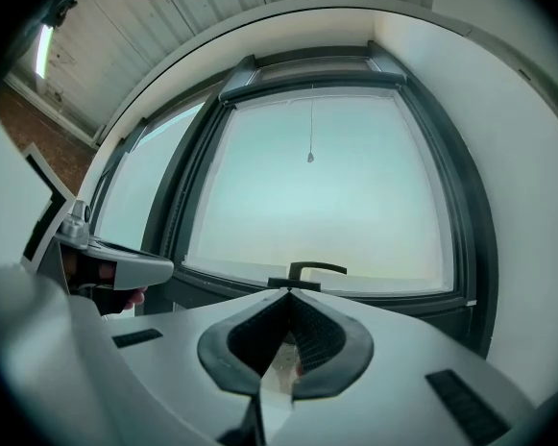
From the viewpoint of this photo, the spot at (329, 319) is 6.7 cm away.
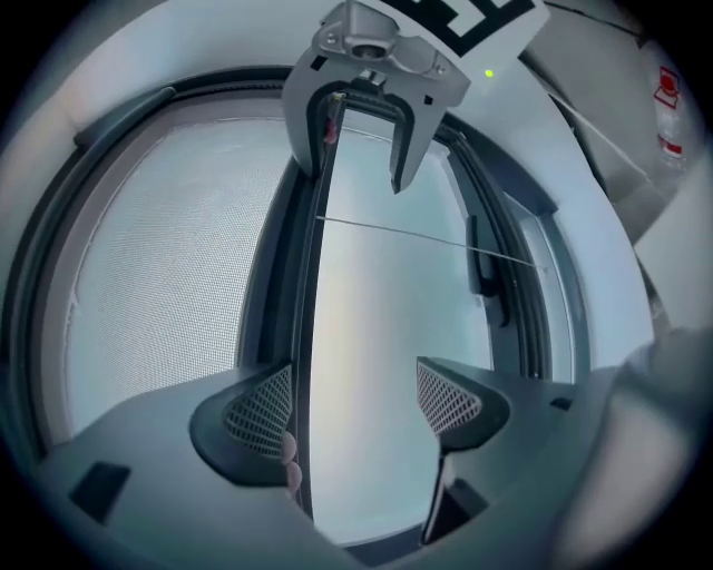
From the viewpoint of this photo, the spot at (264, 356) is 7.9 cm away.
